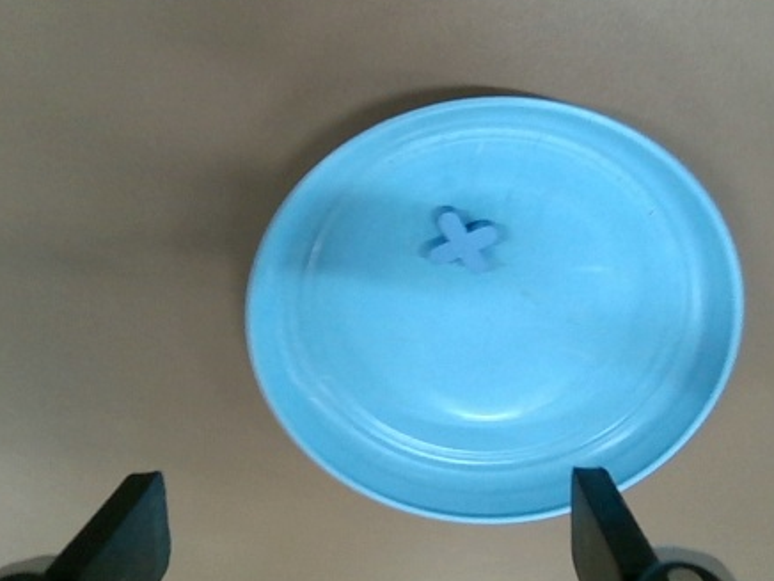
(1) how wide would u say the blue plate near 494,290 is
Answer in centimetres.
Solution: 19.6 cm
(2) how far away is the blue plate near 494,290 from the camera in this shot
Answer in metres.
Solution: 0.291 m
